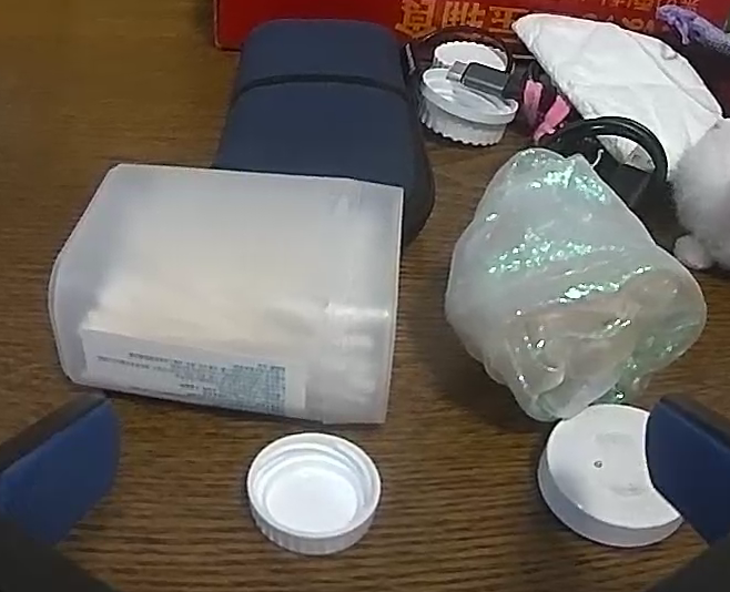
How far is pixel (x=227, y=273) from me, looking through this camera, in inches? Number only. 7.7
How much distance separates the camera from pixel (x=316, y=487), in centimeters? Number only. 18.6
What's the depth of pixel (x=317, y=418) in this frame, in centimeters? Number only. 20.2
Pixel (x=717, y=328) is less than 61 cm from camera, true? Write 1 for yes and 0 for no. 1
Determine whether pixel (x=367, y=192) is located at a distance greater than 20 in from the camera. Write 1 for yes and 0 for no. 0
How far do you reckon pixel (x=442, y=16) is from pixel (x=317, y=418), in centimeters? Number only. 24.4
